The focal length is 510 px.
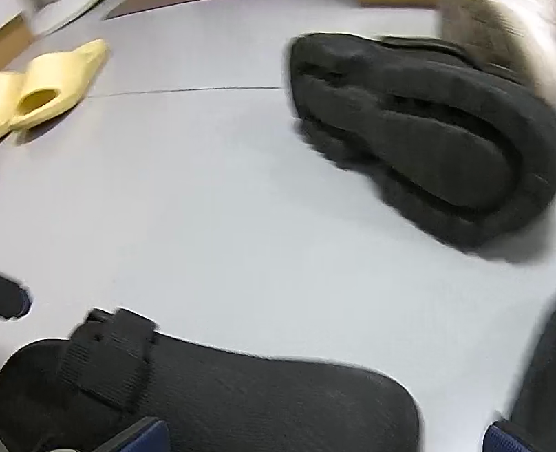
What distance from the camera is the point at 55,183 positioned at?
56.4cm

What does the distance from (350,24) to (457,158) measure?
39.3 cm

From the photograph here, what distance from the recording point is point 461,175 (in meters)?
0.298

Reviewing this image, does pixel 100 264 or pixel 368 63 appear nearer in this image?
pixel 368 63

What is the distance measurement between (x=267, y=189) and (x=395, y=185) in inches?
4.59

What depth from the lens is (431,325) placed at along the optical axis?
0.984 ft

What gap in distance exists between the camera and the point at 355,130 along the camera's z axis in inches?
15.00

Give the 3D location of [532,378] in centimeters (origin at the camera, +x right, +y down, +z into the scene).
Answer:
(12.1, 7.1, 21.5)

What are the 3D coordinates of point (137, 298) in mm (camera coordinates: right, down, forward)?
(-111, 54, 390)

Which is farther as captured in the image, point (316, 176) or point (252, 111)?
point (252, 111)

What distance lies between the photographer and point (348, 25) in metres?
0.620

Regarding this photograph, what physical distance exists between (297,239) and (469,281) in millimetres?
130

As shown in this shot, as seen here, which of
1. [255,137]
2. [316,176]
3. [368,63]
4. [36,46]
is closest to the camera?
[368,63]

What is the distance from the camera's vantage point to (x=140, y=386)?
0.695 feet

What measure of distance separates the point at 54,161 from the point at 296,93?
34.3 cm

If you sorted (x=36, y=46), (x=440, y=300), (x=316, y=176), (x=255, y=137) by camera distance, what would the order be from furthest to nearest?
(x=36, y=46) → (x=255, y=137) → (x=316, y=176) → (x=440, y=300)

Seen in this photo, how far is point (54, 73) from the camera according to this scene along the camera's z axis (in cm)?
69.1

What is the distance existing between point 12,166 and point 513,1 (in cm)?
62.8

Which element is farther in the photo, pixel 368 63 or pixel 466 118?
pixel 368 63

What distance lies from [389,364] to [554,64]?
23.7 cm

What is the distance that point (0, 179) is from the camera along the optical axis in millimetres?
634

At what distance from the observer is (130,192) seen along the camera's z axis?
0.495 metres

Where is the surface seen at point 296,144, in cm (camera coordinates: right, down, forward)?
(1.6, -7.4, 46.5)
